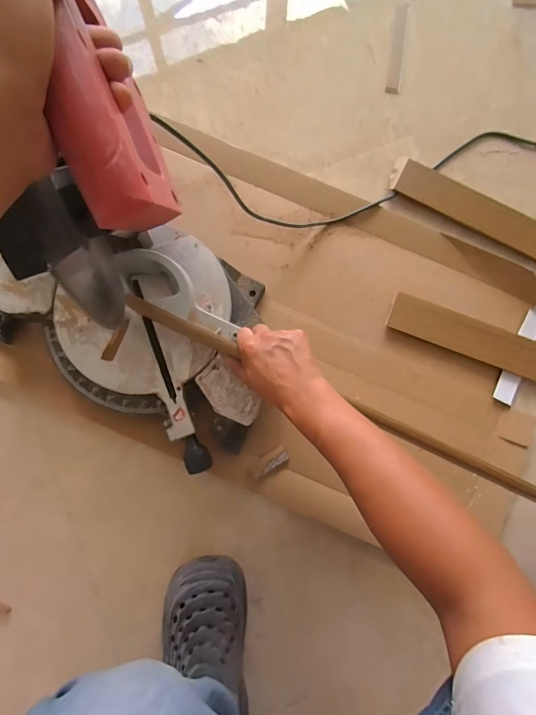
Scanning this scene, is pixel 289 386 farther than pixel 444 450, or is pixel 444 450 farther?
pixel 444 450

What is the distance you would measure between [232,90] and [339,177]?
0.253 metres

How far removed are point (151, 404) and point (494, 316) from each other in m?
0.591

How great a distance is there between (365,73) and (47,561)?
996 millimetres

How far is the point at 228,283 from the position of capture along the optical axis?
569 mm

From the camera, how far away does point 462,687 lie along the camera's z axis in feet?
0.799

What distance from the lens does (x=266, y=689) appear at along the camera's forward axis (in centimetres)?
56.6

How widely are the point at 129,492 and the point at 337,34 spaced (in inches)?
35.65

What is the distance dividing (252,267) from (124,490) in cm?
42.3

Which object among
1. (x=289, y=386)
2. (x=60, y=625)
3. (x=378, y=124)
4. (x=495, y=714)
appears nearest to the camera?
(x=495, y=714)

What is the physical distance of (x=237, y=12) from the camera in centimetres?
68.0

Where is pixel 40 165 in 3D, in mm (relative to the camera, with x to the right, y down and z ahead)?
(-120, -101, 192)

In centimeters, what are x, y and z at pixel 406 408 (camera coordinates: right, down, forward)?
(23.1, 8.4, 61.8)

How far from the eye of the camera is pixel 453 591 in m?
0.282

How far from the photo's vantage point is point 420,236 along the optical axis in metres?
0.643

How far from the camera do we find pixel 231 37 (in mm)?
682

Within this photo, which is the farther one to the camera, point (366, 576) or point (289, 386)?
point (366, 576)

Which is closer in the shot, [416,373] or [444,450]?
[444,450]

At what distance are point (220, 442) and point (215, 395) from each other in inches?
3.86

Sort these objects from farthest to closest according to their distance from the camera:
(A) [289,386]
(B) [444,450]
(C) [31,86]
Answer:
(B) [444,450], (A) [289,386], (C) [31,86]

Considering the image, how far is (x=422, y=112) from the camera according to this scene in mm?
675

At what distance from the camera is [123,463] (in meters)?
0.590

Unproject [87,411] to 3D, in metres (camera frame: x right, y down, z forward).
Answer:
(-0.295, 0.088, 0.598)
